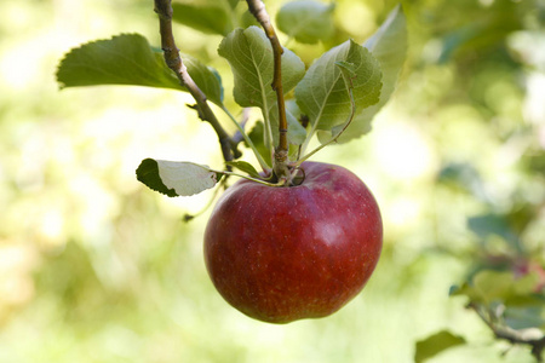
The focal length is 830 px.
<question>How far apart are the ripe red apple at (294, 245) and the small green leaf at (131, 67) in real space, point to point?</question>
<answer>Close to 105 millimetres.</answer>
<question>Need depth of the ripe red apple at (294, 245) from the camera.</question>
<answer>Maybe 340 millimetres.</answer>
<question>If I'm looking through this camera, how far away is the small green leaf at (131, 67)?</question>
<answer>359 millimetres or so.</answer>
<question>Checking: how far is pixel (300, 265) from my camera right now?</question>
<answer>That's 342 millimetres.</answer>
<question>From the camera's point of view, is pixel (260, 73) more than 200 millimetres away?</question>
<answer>yes</answer>
